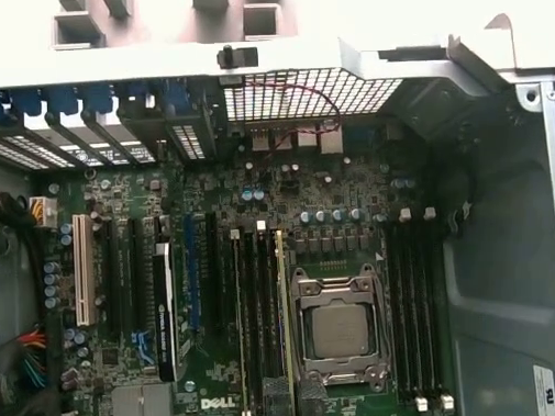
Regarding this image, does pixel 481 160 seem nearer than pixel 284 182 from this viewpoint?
Yes

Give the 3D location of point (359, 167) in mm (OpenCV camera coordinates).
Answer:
(68, -33, 366)

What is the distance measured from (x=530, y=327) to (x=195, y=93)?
237 mm

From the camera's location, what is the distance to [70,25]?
0.35 m

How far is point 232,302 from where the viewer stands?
343 mm

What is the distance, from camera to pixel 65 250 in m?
0.34

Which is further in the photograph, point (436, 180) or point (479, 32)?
point (436, 180)

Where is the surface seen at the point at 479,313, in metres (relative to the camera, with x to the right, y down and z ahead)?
(0.145, 0.076, 0.312)

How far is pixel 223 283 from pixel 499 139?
0.719 feet

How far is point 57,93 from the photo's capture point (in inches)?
9.16

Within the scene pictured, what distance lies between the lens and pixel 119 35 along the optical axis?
1.253 feet

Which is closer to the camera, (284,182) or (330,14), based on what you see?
(284,182)

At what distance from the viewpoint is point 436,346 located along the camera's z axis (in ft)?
1.14

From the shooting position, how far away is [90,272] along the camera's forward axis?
0.33 meters

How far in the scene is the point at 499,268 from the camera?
0.944ft

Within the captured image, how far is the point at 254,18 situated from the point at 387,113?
13.5 centimetres

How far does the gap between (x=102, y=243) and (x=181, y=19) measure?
0.677 ft

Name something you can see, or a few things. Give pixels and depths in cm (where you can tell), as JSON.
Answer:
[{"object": "processor socket", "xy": [339, 330], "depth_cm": 34.0}, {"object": "stick", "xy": [286, 326]}]
